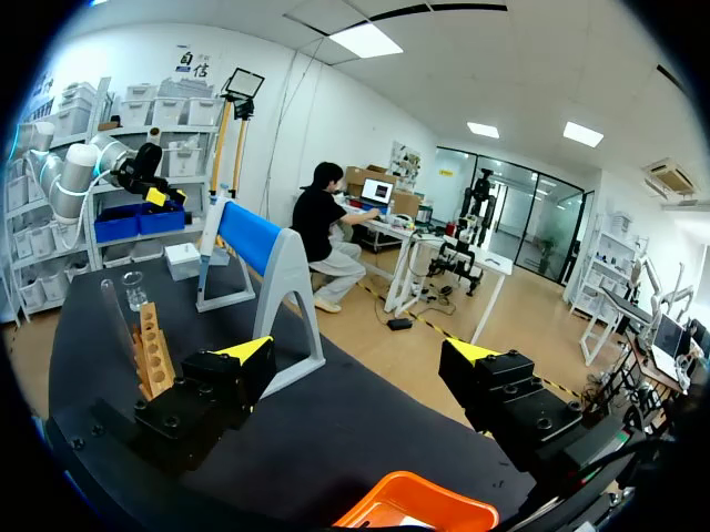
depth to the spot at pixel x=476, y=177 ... 4.9 m
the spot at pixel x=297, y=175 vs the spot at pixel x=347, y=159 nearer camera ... the spot at pixel x=297, y=175
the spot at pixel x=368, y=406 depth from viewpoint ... 0.3 m
